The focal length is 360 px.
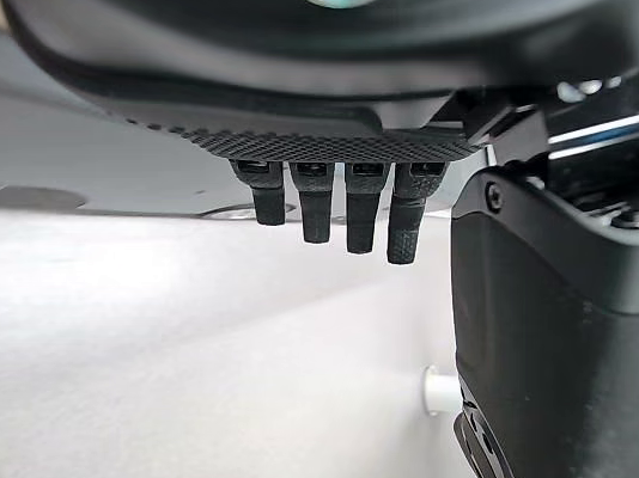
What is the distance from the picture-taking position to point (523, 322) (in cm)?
5.8

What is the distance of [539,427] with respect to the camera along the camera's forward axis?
59 millimetres

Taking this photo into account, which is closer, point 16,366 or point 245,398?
point 16,366

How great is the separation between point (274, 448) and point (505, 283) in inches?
36.26

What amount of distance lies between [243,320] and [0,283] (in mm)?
428

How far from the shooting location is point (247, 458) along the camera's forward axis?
76.1 centimetres

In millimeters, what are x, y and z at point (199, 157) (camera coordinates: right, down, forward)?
(-101, -69, 320)

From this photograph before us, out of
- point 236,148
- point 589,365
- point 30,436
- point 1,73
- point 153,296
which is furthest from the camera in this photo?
point 153,296

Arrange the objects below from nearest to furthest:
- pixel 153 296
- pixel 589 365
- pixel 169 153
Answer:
pixel 589 365
pixel 169 153
pixel 153 296

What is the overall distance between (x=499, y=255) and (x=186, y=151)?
0.288 meters

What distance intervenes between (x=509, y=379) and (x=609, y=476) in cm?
2.0

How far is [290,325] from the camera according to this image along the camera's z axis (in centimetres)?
93.8

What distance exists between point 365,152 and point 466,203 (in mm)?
29

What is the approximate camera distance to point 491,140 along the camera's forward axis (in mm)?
66

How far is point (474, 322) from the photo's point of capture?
72mm

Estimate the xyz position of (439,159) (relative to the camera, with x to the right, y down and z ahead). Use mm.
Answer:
(31, -20, 93)

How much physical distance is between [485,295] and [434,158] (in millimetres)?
39

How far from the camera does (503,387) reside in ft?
0.217

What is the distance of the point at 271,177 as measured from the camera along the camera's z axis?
13.5cm

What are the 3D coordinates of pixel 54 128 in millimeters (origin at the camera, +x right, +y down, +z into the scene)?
(-157, -65, 229)

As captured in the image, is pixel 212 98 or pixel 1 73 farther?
pixel 1 73

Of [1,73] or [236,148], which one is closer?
[236,148]

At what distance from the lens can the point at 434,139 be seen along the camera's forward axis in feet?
0.256
